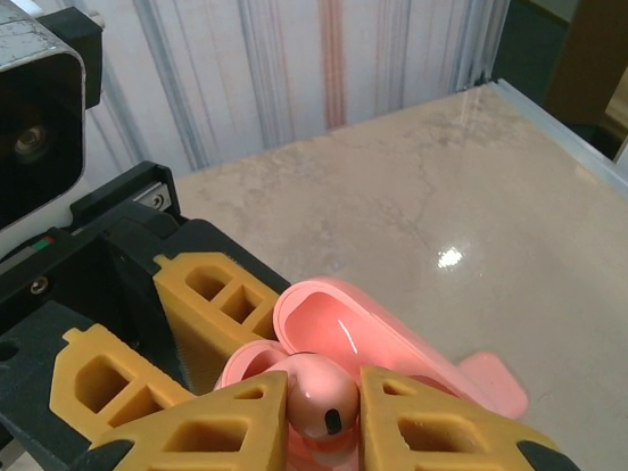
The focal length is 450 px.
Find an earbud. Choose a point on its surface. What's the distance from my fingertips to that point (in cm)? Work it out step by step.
Where the fingertips would meet: at (324, 389), depth ~ 9.4 cm
Earbud: at (322, 402), depth ~ 8.4 cm
Forward = object depth - fingertip depth = 8.4 - 9.4 = -1.0 cm
Right of the fingertips ~ -0.1 cm
Down from the fingertips ~ -0.1 cm
Total distance = sqrt(forward**2 + right**2 + down**2) = sqrt((-1.0)**2 + (-0.1)**2 + (-0.1)**2) = 1.0 cm
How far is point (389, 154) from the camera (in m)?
0.609
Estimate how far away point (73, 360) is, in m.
0.099
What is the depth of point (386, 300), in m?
0.458
